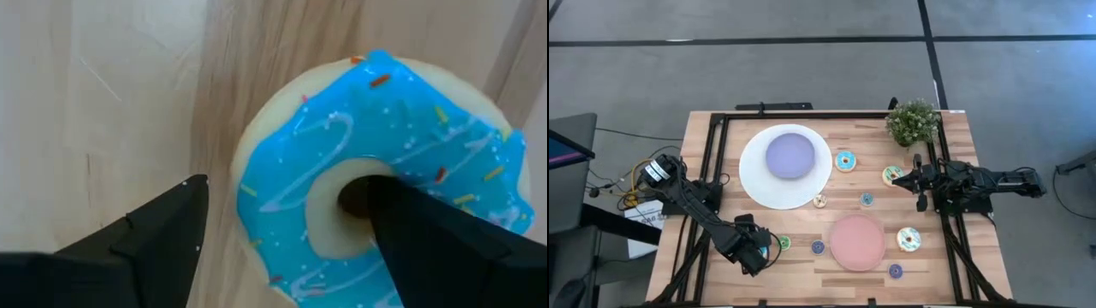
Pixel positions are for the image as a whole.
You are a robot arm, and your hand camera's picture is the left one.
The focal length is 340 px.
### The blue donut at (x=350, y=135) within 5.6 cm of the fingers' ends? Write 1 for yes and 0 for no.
1

